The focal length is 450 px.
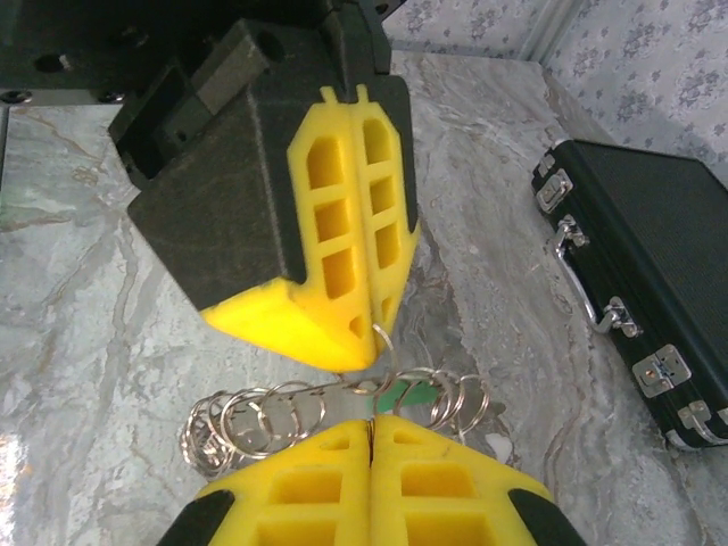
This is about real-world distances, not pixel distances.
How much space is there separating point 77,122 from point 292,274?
404mm

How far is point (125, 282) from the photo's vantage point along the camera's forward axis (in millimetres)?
302

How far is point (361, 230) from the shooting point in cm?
10.0

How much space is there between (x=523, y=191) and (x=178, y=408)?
40.4cm

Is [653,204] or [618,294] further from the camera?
[653,204]

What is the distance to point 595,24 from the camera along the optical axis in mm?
670

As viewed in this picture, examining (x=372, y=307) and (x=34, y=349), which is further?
(x=34, y=349)

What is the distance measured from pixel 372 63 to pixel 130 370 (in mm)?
246

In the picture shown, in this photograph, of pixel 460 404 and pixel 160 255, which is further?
pixel 460 404

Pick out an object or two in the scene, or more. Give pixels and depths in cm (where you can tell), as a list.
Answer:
- keyring (320,403)
- black case (648,228): 38.4 cm

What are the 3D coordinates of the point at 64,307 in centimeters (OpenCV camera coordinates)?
(-19.2, 2.2, 28.1)

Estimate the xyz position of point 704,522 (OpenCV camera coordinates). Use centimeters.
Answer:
(23.4, 17.2, 30.4)

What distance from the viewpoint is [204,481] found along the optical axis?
0.796 feet

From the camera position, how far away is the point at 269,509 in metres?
0.06

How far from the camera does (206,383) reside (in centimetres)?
27.5

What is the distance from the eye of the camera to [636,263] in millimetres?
356

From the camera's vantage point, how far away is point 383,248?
115 millimetres

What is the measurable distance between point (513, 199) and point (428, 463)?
1.461 feet
